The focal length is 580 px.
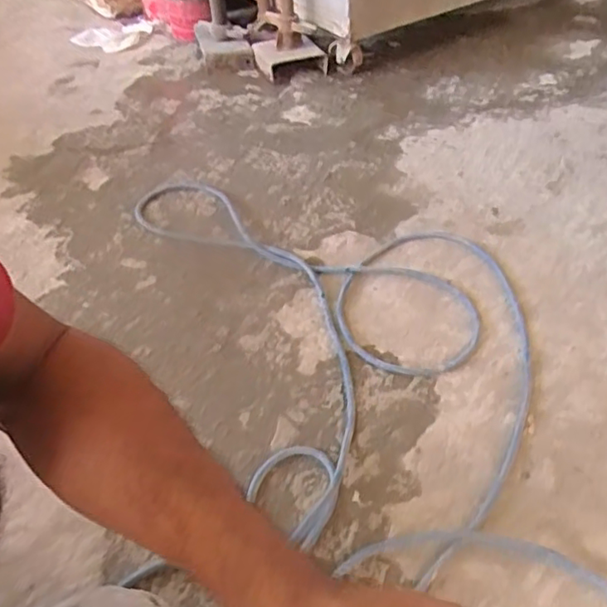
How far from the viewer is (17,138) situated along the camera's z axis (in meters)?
1.128

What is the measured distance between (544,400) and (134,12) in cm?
138.7

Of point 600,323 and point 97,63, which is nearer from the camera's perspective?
point 600,323

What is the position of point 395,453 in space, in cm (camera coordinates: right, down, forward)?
(10.4, 16.6, 63.5)

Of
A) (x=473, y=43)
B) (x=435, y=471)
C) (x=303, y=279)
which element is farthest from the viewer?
(x=473, y=43)

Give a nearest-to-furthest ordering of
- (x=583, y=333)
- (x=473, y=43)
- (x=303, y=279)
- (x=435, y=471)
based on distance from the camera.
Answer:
(x=435, y=471) → (x=583, y=333) → (x=303, y=279) → (x=473, y=43)

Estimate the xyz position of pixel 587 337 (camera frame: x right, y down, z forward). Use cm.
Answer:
(36.5, 4.4, 69.5)

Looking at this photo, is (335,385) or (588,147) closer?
(335,385)

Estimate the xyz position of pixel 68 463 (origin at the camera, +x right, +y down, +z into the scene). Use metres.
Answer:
(-0.123, 0.086, 0.336)

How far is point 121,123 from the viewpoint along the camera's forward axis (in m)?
1.167

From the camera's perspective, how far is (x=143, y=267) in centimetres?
87.7

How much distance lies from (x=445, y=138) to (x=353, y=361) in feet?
1.757

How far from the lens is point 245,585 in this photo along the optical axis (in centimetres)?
26.3

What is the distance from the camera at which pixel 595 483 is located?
581 mm

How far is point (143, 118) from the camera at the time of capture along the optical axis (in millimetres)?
1167

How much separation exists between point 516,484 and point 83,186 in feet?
2.718

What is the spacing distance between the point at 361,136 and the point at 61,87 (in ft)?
2.091

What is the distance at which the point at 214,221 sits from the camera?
36.73 inches

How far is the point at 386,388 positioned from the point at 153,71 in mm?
953

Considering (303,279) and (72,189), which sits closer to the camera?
(303,279)

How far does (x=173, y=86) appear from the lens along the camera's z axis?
1262 mm

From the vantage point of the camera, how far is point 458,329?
74.1cm

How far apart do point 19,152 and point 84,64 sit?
1.146 feet
